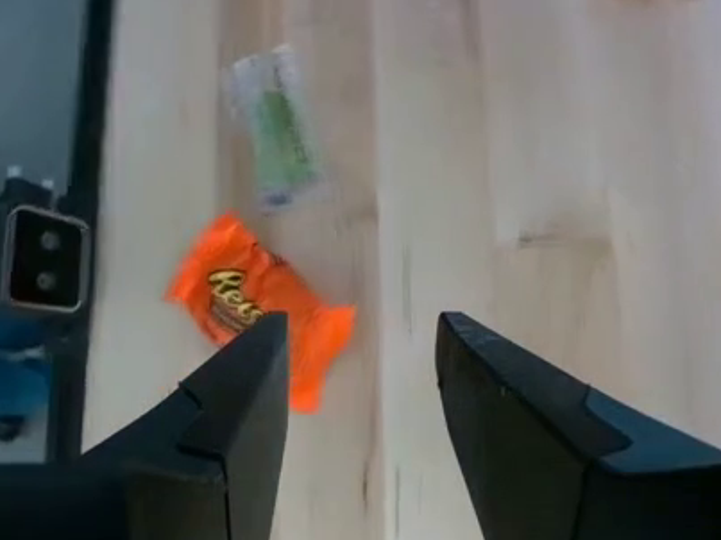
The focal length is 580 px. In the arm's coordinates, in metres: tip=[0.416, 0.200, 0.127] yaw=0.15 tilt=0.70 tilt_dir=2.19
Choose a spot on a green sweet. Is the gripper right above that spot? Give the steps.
Green sweet: at (271, 129)
Where the gripper would land: (468, 375)
Offset right in the image: about -0.079 m
Offset up in the image: about 0.108 m
Image right, in the arm's axes = (cos(yaw), sin(yaw)) = (cos(0.15), sin(0.15)) = (0.989, 0.149)
Image up, in the arm's axes = (-sin(yaw), cos(yaw)) = (-0.149, 0.989)
Move = offset right * image right + offset up * image up = -0.079 * (0.989, 0.149) + 0.108 * (-0.149, 0.989) = (-0.094, 0.095) m
Target = tip + move = (0.416, 0.200) + (-0.094, 0.095) = (0.322, 0.295) m
Length of the move = sqrt((-0.094)^2 + 0.095^2) = 0.134 m
Lined up (within 0.02 m)? 0.134 >= 0.02, so no
